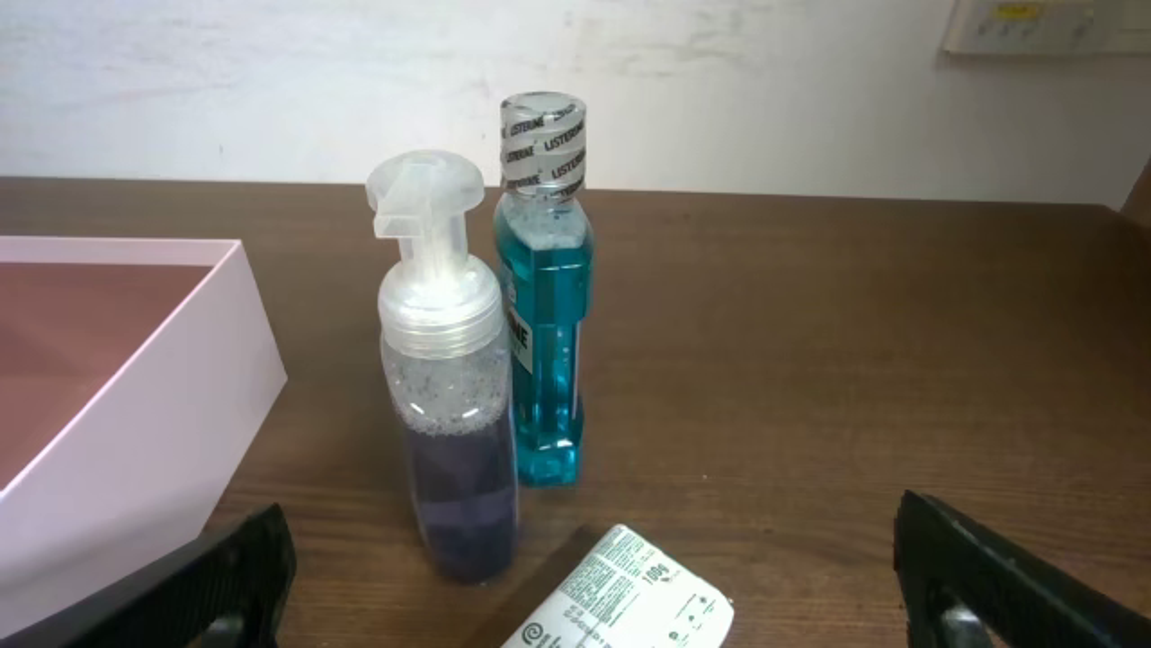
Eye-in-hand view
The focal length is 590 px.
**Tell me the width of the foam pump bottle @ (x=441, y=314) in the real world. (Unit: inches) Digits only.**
1.6

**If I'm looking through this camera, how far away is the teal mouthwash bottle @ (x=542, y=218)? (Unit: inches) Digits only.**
8.4

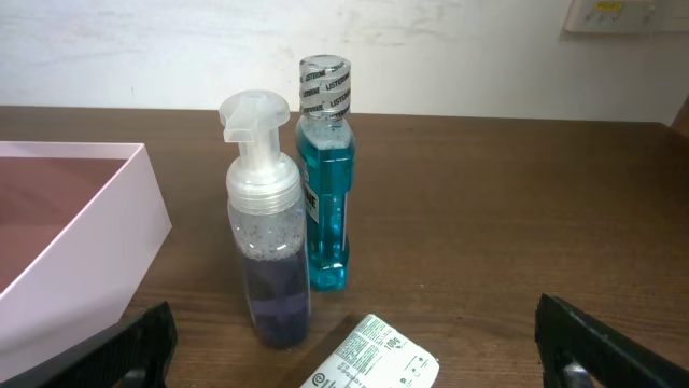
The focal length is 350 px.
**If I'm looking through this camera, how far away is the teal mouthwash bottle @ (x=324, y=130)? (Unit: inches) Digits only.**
8.4

